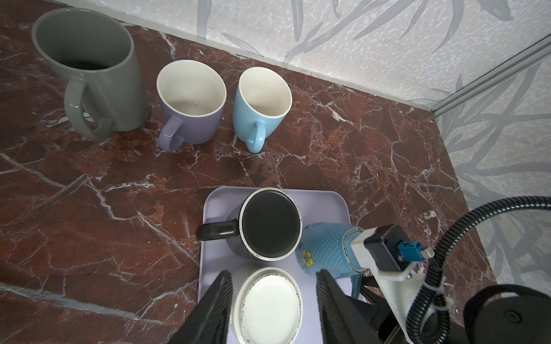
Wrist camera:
1. How far do you have to raise or lower the gripper, in its own frame, to point straight at the cream mug at [270, 307]?
down: 13.2 cm
2. How far is the blue dotted mug at [325, 253] beyond where the jaws currently end, along the gripper axis?
13.0 cm
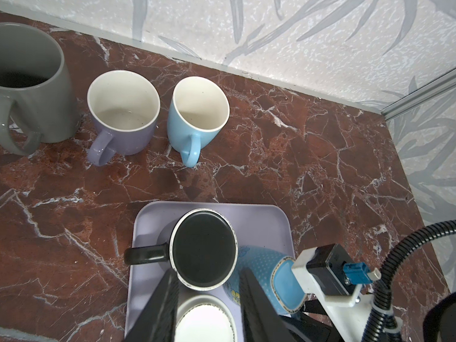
3. How far do you have to raise or lower the gripper, in its own frame, to point straight at the grey mug at [23, 77]?
up: 6.4 cm
4. How far is the pale blue mug at [195, 115] beyond where the jaws currently end, along the gripper axis?
27.7 cm
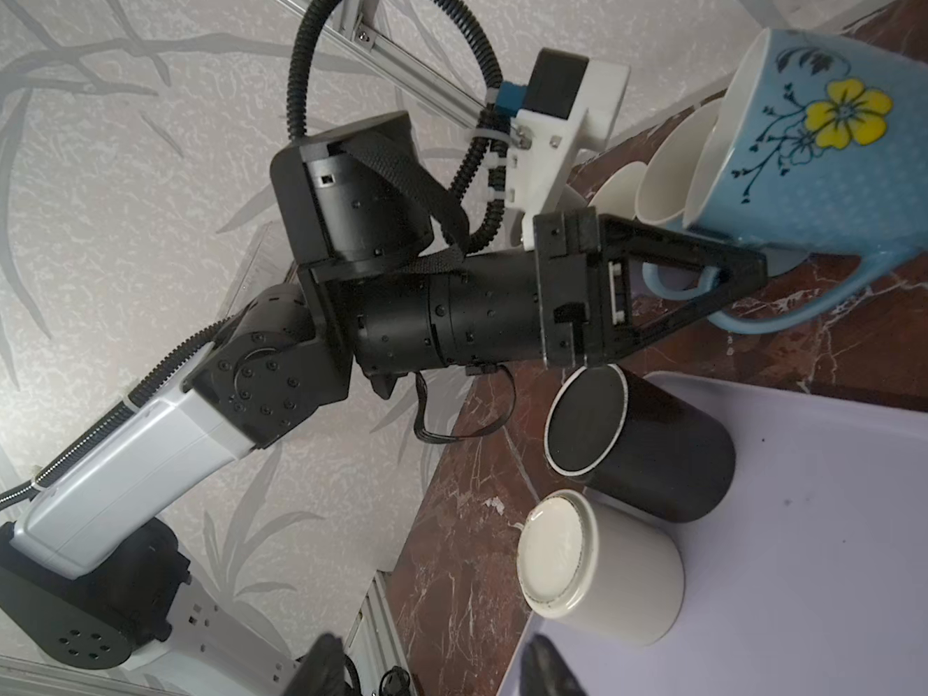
5. How far do you have to raise or lower the gripper, in its own frame, to point straight at the flower-painted blue mug at [860, 158]?
up: 7.9 cm
6. How far is the flower-painted blue mug at [860, 158] beyond where the jaws currently end, along the gripper axis?
13.7 cm
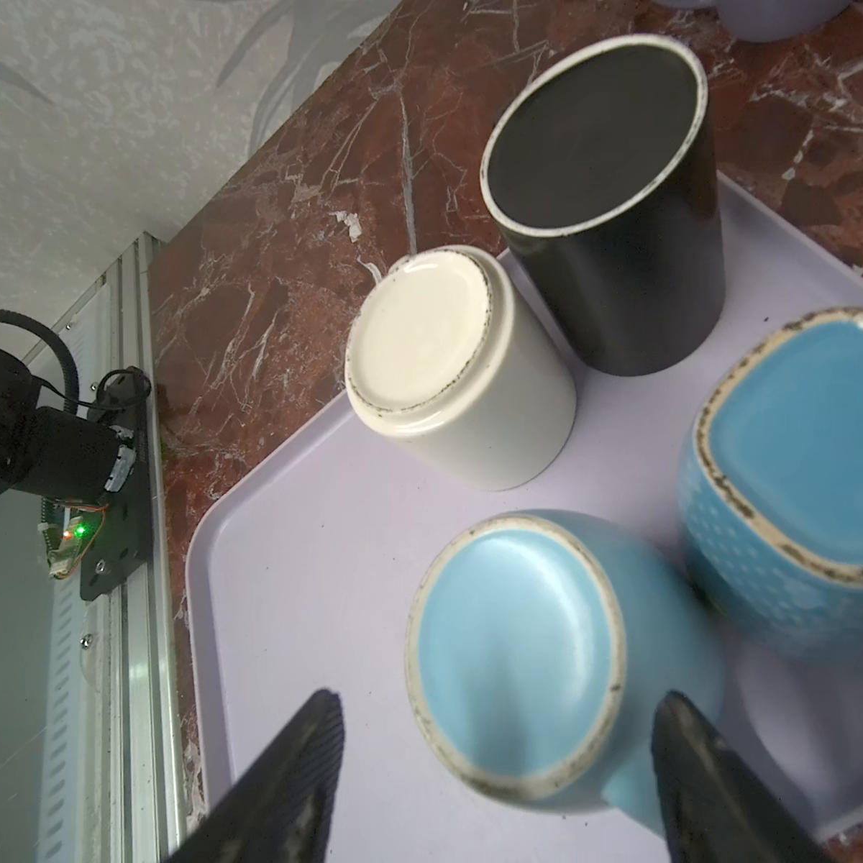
7. How far do you have to raise or lower the gripper, in its own frame, to point straight at the black mug at [595, 134]?
up: 9.9 cm
8. How far is the dotted blue mug at [858, 449] beyond where the jaws currently end, along the gripper axis?
2.0 cm
